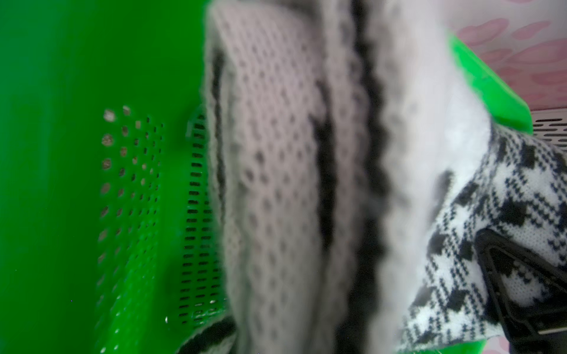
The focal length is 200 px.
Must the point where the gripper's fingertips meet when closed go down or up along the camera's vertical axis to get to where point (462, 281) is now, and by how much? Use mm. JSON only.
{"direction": "down", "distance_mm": 22}

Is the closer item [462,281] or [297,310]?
[297,310]

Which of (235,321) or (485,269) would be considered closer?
(235,321)

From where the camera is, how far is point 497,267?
5.94 inches

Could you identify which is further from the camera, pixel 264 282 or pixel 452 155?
pixel 452 155

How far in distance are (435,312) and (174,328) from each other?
0.190m

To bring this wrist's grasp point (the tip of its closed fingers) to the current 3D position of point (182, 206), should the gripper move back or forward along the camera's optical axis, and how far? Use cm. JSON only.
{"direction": "forward", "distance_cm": 4.7}

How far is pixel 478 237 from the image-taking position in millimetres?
153

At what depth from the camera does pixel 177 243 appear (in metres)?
0.146

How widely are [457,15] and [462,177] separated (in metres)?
0.258

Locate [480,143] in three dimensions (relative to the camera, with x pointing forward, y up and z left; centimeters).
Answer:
(11.7, 1.8, -12.0)

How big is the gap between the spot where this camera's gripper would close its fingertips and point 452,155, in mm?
111

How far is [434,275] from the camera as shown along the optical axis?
0.437 ft

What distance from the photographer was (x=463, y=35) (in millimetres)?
274

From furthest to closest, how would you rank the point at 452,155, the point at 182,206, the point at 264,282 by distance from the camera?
1. the point at 182,206
2. the point at 452,155
3. the point at 264,282

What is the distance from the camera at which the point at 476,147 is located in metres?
0.115

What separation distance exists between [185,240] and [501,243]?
0.773 feet

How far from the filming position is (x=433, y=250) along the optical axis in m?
0.134

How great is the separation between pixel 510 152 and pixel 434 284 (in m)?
0.106

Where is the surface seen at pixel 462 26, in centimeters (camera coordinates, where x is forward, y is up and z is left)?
(26.0, 18.5, -24.3)

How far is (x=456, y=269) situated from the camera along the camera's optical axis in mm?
144

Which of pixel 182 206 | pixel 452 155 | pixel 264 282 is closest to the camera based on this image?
pixel 264 282

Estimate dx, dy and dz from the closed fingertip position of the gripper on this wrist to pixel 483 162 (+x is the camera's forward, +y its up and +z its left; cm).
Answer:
(2.9, 5.9, -12.9)

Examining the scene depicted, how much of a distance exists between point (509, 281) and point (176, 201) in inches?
9.73

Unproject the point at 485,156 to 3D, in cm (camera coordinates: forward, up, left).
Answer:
(12.3, 1.2, -12.9)

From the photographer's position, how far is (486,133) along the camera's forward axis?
0.118 metres

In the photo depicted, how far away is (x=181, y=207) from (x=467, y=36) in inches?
16.24
